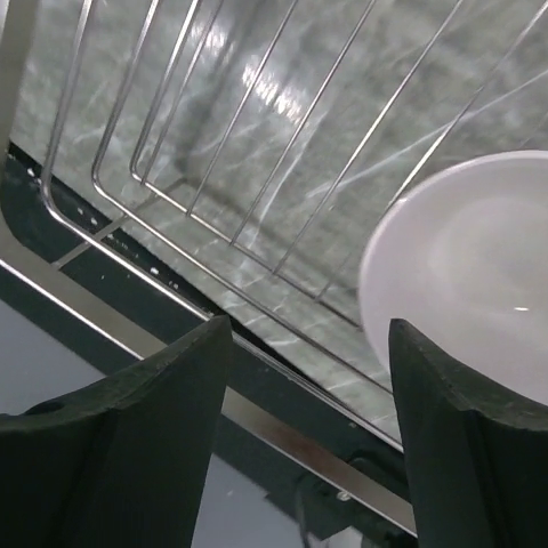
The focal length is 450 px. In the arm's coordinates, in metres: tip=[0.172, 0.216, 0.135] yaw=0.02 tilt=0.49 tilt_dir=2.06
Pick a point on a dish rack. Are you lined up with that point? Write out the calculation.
Dish rack: pixel (14, 22)
Spot straight below the gripper: (368, 213)
Error right in the picture ≈ -0.100 m
Error up in the picture ≈ 0.092 m
Picture right, in the arm's axes = (cos(yaw), sin(yaw)) = (cos(0.02), sin(0.02)) = (1.000, 0.020)
Picture up, in the arm's axes = (-sin(yaw), cos(yaw)) = (-0.020, 1.000)
Move = error right × picture right + error up × picture up = -0.100 × (1.000, 0.020) + 0.092 × (-0.020, 1.000) = (-0.102, 0.090) m
Goal = tip + move = (0.172, 0.216) + (-0.102, 0.090) = (0.070, 0.306) m
Length of the move = √((-0.102)² + 0.090²) = 0.136 m
Lined up (within 0.02 m)? 0.136 ≥ 0.02, so no
